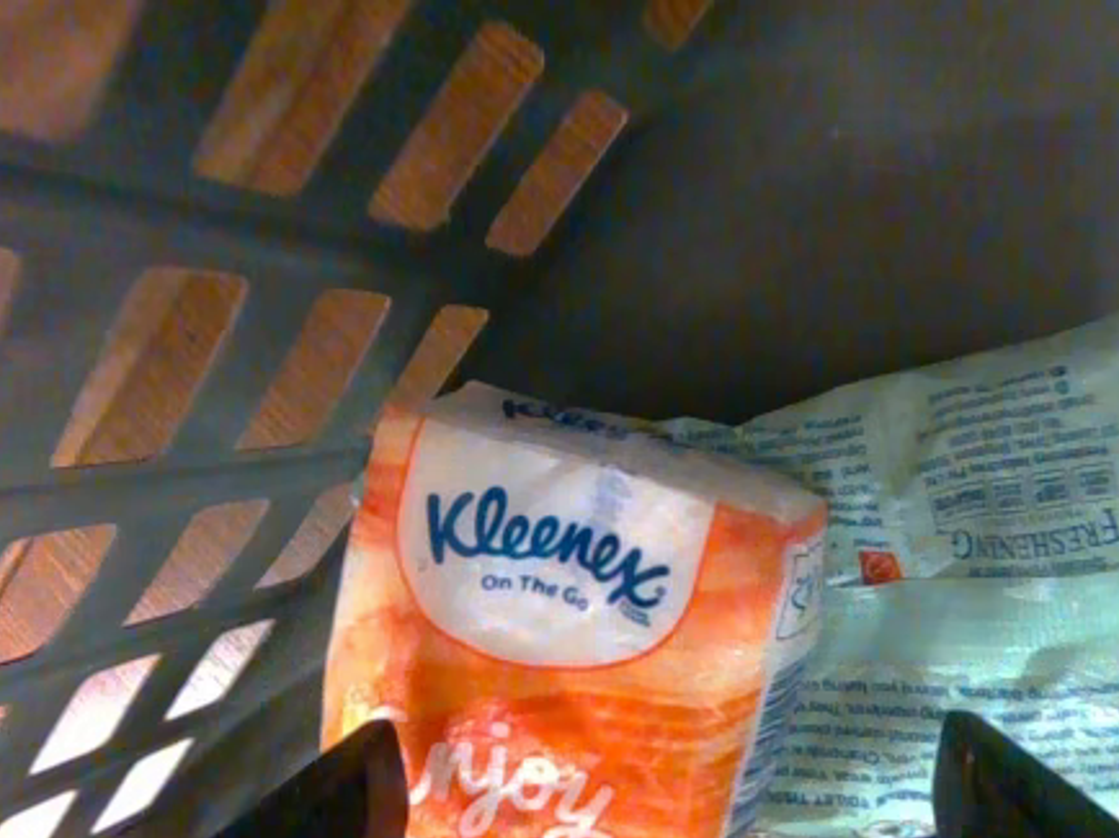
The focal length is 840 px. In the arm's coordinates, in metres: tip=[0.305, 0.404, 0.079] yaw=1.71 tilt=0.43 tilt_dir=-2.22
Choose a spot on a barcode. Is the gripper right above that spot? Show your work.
Barcode: at (785, 687)
Spot straight below the gripper: (668, 761)
Offset right in the picture ~ 0.011 m
Offset up in the picture ~ 0.006 m
Picture right, in the arm's axes = (cos(yaw), sin(yaw)) = (cos(1.71), sin(1.71)) = (-0.139, 0.990)
Picture up, in the arm's axes = (-sin(yaw), cos(yaw)) = (-0.990, -0.139)
Move = offset right * picture right + offset up * picture up = 0.011 * (-0.139, 0.990) + 0.006 * (-0.990, -0.139) = (-0.007, 0.010) m
Goal = tip + move = (0.305, 0.404) + (-0.007, 0.010) = (0.298, 0.414) m
Distance to move = sqrt((-0.007)**2 + 0.010**2) = 0.012 m
Lined up (within 0.02 m)? 0.012 < 0.02, so yes
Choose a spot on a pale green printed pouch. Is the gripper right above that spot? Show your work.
Pale green printed pouch: at (1009, 465)
Spot straight below the gripper: (668, 761)
Offset right in the picture ~ 0.036 m
Offset up in the picture ~ 0.032 m
Picture right, in the arm's axes = (cos(yaw), sin(yaw)) = (cos(1.71), sin(1.71)) = (-0.139, 0.990)
Picture up, in the arm's axes = (-sin(yaw), cos(yaw)) = (-0.990, -0.139)
Move = offset right * picture right + offset up * picture up = 0.036 * (-0.139, 0.990) + 0.032 * (-0.990, -0.139) = (-0.037, 0.031) m
Goal = tip + move = (0.305, 0.404) + (-0.037, 0.031) = (0.268, 0.435) m
Distance to move = sqrt((-0.037)**2 + 0.031**2) = 0.048 m
Lined up (within 0.02 m)? 0.048 >= 0.02, so no
